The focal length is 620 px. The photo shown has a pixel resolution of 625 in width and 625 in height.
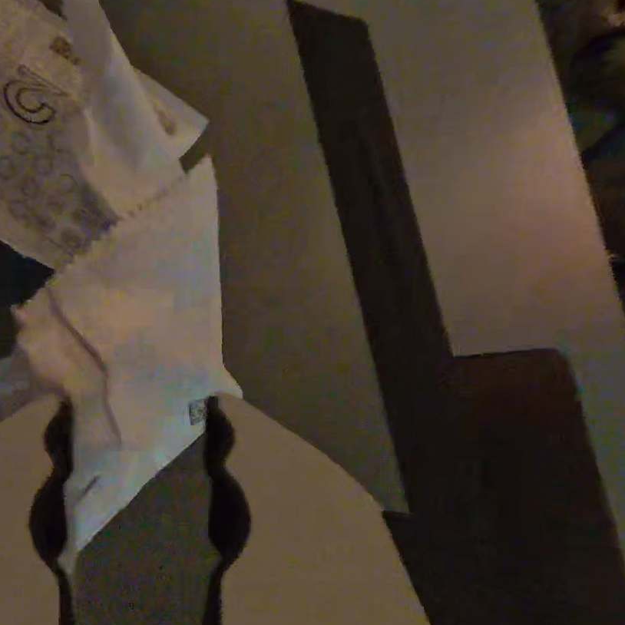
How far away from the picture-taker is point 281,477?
0.323 ft

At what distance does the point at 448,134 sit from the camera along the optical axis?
0.354 meters

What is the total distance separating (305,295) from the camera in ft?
0.844

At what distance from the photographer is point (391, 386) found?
270 mm

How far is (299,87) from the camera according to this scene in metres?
0.297

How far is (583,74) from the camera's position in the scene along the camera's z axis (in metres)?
2.153
